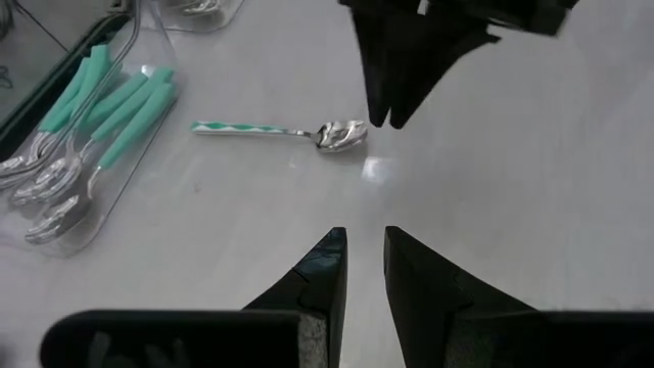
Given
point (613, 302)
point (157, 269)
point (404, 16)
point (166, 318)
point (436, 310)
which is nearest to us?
point (166, 318)

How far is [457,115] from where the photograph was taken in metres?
0.323

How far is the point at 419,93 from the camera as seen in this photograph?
0.689 ft

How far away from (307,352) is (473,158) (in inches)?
11.44

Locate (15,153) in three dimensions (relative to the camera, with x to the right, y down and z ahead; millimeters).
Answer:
(-325, -35, 339)

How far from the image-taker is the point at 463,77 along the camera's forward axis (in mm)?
347

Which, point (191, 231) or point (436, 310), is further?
point (191, 231)

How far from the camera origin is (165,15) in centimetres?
44.1

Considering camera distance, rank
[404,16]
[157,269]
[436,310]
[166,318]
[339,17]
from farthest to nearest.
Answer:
[339,17] > [157,269] > [404,16] > [436,310] > [166,318]

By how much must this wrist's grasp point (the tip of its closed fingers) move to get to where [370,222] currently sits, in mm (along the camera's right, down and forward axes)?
(24, 10, 167)

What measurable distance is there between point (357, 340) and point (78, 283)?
236 millimetres

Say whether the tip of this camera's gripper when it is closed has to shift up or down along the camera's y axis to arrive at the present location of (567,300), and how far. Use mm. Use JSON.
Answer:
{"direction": "down", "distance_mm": 61}

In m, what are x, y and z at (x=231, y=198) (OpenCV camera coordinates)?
(-0.090, 0.010, 0.302)

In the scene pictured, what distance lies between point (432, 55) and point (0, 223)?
1.256 feet

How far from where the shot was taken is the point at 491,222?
0.266 metres

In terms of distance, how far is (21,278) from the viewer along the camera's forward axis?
0.282 meters

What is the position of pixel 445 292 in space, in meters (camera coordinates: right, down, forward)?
(0.022, 0.020, 0.063)

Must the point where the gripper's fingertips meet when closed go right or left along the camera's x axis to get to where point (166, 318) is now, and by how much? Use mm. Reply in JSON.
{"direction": "left", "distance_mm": 27}

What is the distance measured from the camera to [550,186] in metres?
0.276

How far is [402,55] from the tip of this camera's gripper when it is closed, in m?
0.127

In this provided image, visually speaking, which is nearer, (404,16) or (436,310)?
(436,310)

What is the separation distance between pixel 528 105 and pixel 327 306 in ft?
1.115

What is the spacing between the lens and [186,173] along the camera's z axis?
32.1 cm

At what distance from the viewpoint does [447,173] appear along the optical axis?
0.958ft

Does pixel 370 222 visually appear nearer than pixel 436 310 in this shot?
No

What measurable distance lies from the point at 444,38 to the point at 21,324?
1.230 feet

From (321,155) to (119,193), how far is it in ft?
0.650
